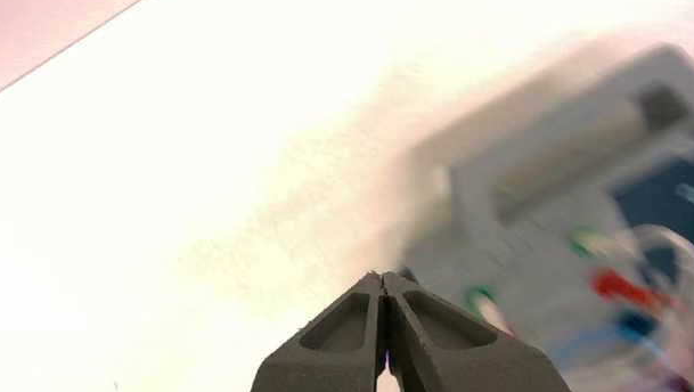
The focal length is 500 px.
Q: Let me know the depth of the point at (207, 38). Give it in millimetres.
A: 327 mm
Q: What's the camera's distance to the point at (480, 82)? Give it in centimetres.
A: 32 cm
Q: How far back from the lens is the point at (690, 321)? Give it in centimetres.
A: 24 cm
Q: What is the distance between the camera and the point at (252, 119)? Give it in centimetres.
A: 33 cm
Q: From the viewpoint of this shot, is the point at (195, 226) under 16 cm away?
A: no
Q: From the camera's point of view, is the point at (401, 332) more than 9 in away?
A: no
